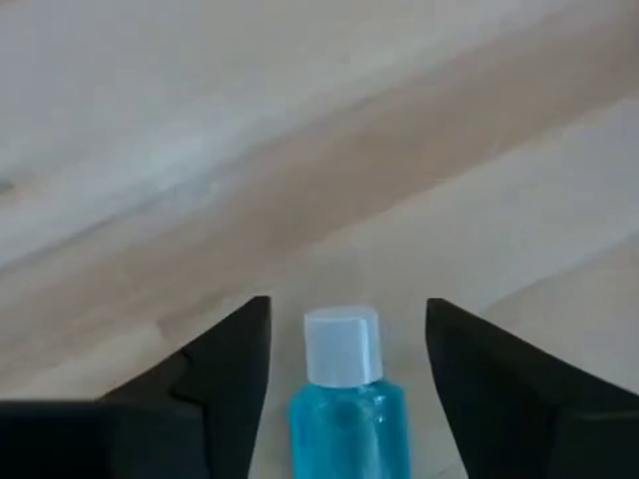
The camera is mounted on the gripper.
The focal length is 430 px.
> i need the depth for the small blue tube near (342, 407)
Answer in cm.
12.0
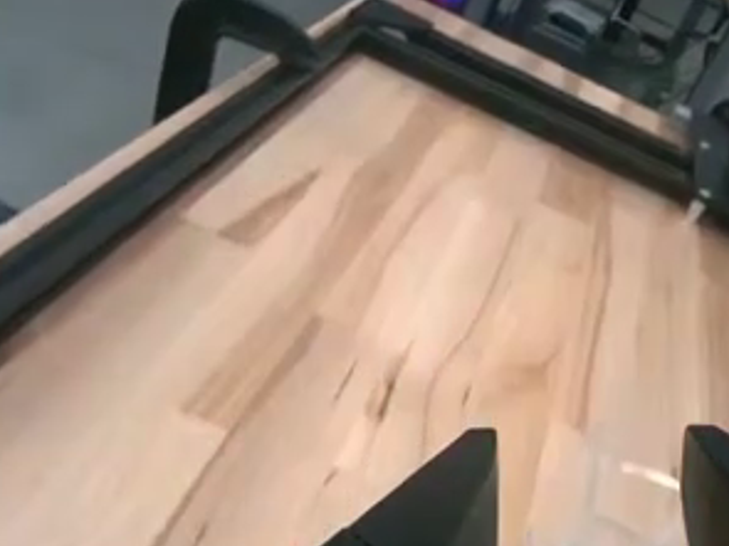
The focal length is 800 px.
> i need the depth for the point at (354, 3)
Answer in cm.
71.7
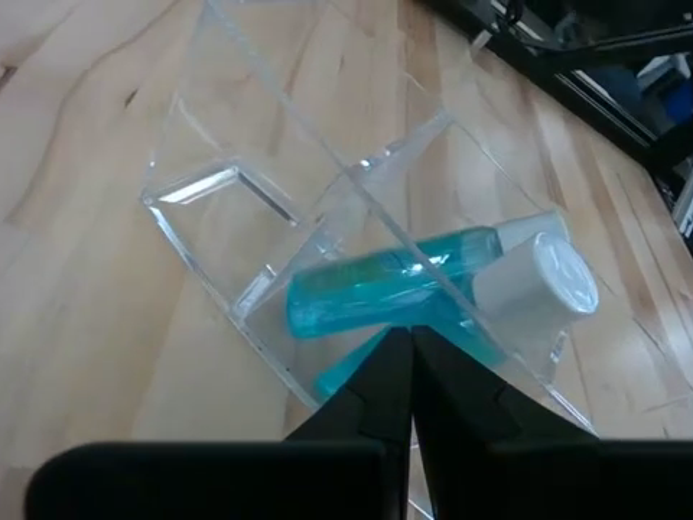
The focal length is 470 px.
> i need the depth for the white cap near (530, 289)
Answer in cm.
10.1
